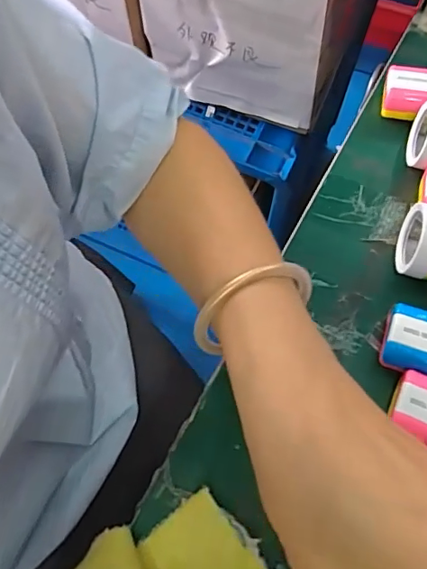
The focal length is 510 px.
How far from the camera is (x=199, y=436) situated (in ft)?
1.145

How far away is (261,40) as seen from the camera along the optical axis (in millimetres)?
522

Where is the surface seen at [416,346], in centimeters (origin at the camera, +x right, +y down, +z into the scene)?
(13.4, 3.9, 32.7)

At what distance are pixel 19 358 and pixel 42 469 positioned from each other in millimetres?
191

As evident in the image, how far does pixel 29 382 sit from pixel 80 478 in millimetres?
197

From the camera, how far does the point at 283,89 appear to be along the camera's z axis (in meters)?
0.572

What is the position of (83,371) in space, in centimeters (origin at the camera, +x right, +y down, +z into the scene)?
(-9.4, 6.1, 38.8)

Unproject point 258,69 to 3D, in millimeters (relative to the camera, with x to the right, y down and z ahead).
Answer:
(53, -252, 565)

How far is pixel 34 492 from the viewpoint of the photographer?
16.30 inches

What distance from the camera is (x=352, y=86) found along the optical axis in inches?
49.17

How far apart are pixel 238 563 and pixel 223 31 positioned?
490 mm

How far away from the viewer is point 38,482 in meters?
0.417

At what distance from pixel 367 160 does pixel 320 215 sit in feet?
0.232

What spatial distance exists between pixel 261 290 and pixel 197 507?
0.555 feet

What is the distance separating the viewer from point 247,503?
0.323 m

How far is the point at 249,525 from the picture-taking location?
0.317 meters

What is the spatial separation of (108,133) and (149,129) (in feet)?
0.082

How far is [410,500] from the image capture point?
17.4 centimetres
